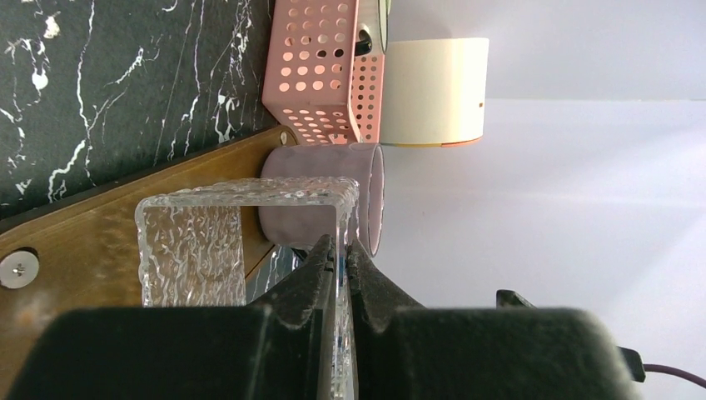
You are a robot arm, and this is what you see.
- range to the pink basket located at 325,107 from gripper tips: 18.8 cm
